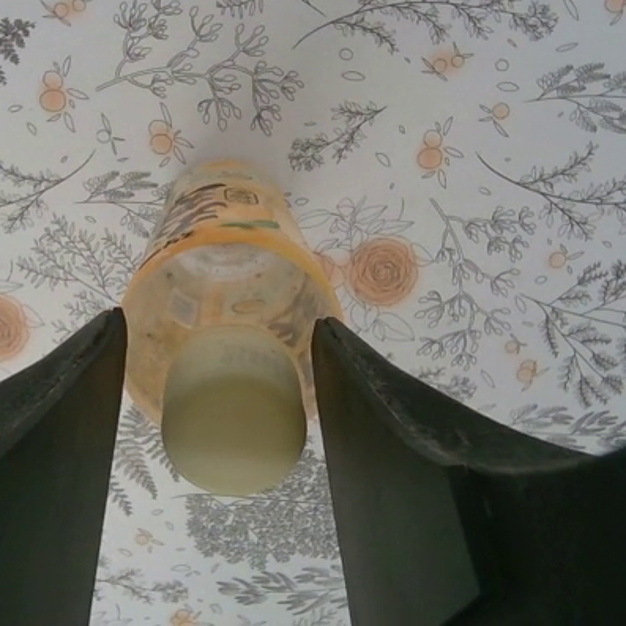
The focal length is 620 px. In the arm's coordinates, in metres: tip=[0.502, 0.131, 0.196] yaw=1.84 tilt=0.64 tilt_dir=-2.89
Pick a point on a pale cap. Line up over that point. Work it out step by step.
Pale cap: at (234, 421)
Spot straight below the gripper: (218, 324)
Error right in the image: about 0.003 m
Error up in the image: about -0.009 m
Image right, in the arm's axes = (cos(yaw), sin(yaw)) = (cos(1.84), sin(1.84)) = (-0.266, 0.964)
Image up, in the arm's axes = (-sin(yaw), cos(yaw)) = (-0.964, -0.266)
Move = error right * image right + error up * image up = 0.003 * (-0.266, 0.964) + (-0.009) * (-0.964, -0.266) = (0.008, 0.005) m
Goal = tip + move = (0.502, 0.131) + (0.008, 0.005) = (0.510, 0.136) m
Length of the move = sqrt(0.008^2 + 0.005^2) = 0.009 m
Already lined up (within 0.02 m)? 0.009 < 0.02, so yes
